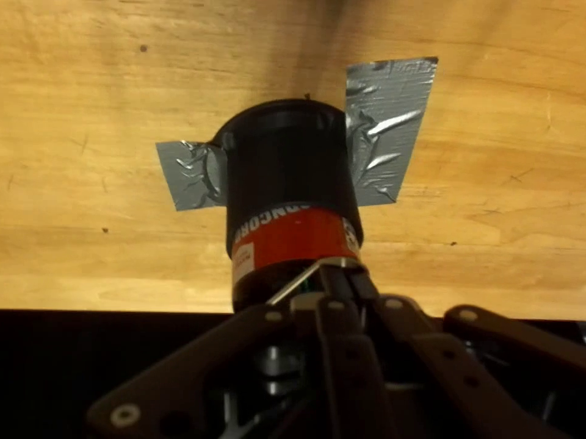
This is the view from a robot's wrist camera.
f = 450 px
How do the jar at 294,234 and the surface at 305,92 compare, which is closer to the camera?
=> the jar at 294,234
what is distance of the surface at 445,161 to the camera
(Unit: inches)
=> 12.6 inches
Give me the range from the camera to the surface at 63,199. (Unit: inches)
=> 12.5 inches
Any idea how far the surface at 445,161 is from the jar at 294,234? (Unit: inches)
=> 6.4 inches
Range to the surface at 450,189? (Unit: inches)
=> 13.6 inches
